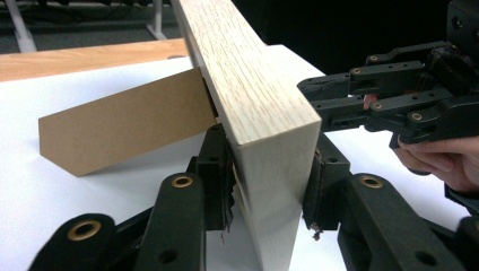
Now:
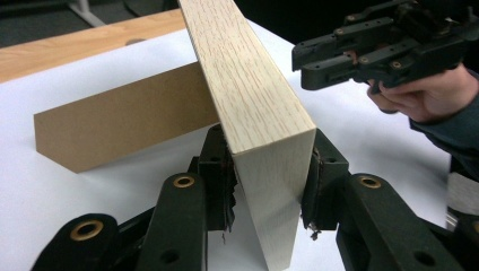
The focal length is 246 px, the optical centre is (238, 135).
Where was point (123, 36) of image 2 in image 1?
[168, 51]
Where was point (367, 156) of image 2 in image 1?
hidden
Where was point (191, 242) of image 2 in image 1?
on the gripper
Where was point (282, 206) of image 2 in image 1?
on the gripper
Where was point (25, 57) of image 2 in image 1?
[79, 58]
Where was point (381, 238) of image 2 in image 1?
on the gripper
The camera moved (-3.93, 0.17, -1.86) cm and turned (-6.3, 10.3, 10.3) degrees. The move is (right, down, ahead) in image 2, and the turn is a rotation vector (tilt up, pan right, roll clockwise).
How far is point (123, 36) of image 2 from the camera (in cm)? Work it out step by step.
In image 1: (168, 51)
Lens distortion: small
Corrected for the turn = (168, 51) rotated by (6.3, -10.3, -10.3) degrees = (94, 32)
Parallax in x = 94 - 123 = -29 px
Pixels from centre = 94 - 238 = -144 px
Depth = (focal length * move right - pixels from centre * move ahead) / parallax = (246 * (-3.93) - (-144) * (-1.86)) / (-29) = (-966.78 - 267.84) / (-29) = -1234.62 / (-29) = 42.6 cm
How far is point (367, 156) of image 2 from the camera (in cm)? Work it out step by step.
In image 1: hidden, so can't triangulate
Depth ~ 33.9 cm
